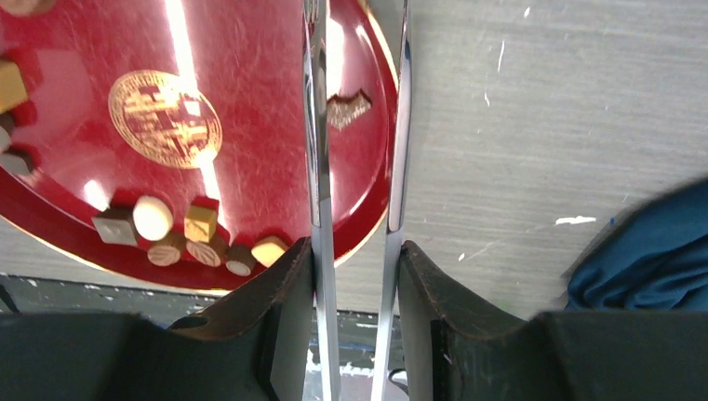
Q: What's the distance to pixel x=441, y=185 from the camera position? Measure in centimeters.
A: 28 cm.
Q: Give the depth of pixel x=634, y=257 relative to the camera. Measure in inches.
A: 12 in.
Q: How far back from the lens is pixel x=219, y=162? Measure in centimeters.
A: 28 cm.
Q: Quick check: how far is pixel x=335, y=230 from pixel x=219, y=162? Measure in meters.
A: 0.10 m.
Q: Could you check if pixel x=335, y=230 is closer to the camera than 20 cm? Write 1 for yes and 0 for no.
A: 0
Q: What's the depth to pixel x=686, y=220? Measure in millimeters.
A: 266 mm.
